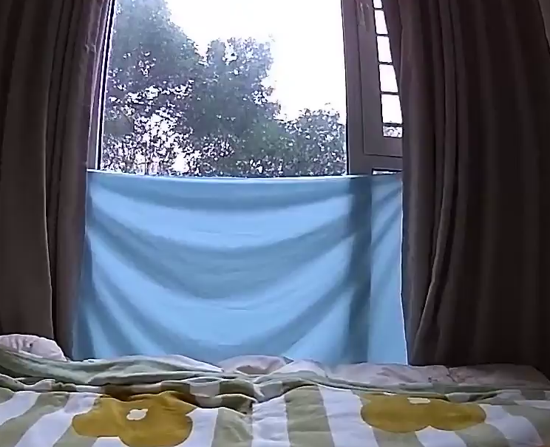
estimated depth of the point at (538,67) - 1.30 metres
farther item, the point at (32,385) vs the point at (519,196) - the point at (519,196)
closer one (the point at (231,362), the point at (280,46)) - the point at (231,362)
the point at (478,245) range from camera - 1.28 metres
